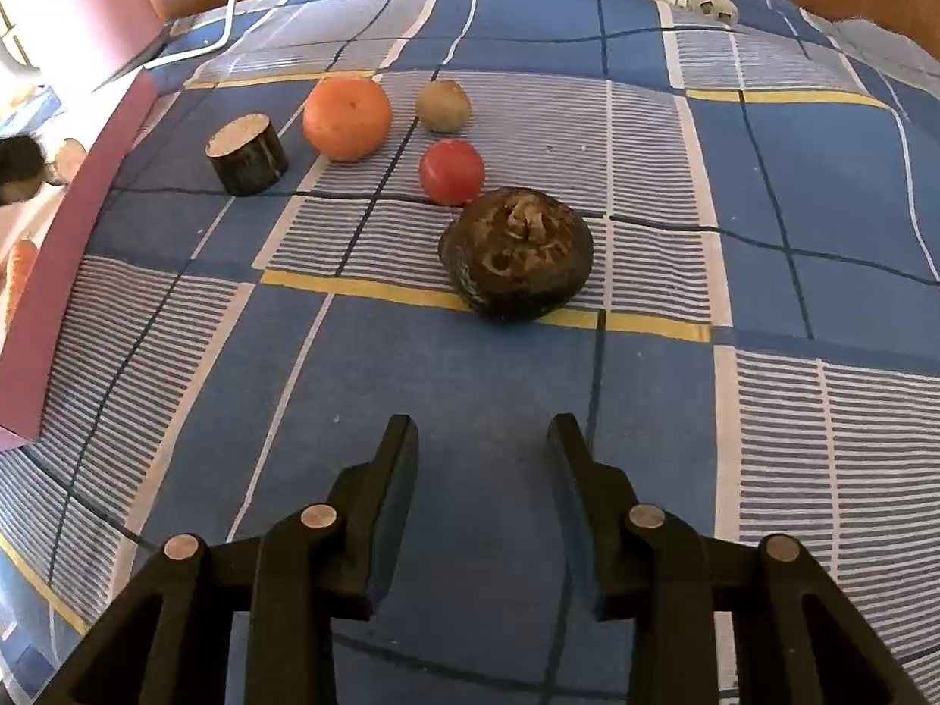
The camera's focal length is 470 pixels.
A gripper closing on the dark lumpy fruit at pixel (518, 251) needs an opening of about 5 centimetres.
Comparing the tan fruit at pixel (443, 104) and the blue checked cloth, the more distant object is the tan fruit.
